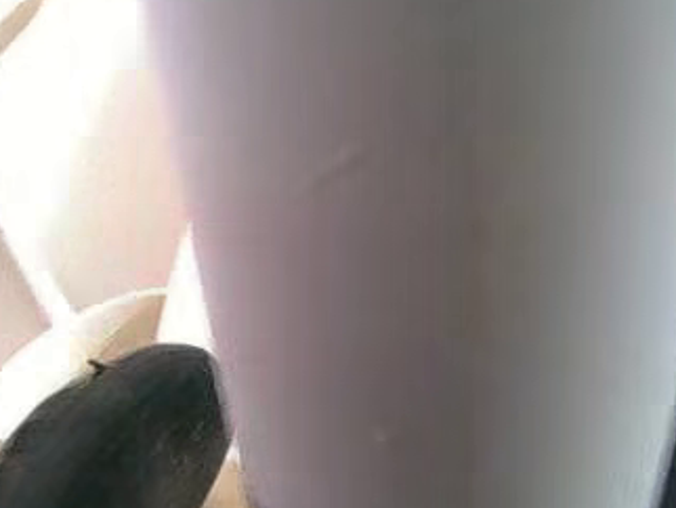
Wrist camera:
Depth estimate for the point at (51, 441), please. Report lengths in centimetres. Answer: Somewhere near 7.2 cm.
From the camera's point of view, is the point at (406, 471) more than 10 cm away? Answer: No
quick q: the point at (292, 456) under 3 cm from the cam? Answer: No
